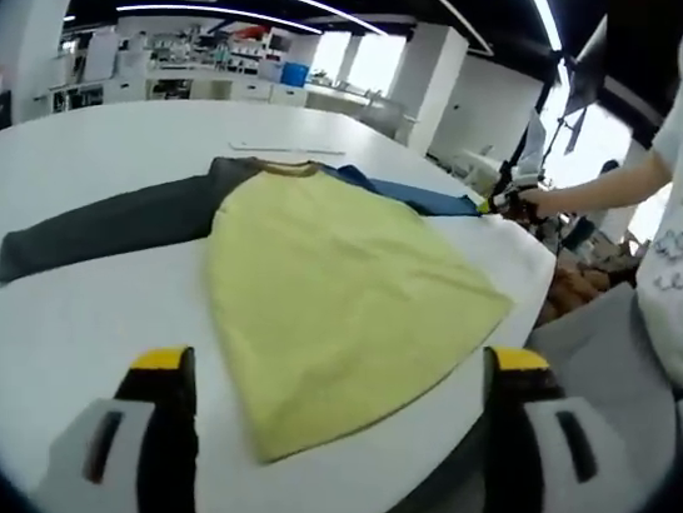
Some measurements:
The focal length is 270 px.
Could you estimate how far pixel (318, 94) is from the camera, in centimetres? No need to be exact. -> around 257 centimetres
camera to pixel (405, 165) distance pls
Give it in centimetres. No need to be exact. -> around 76 centimetres
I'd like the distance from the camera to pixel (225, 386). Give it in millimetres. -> around 158 millimetres
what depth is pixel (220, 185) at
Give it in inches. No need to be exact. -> around 14 inches
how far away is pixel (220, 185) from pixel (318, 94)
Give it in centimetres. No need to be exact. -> around 282 centimetres
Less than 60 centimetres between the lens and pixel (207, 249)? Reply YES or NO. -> YES
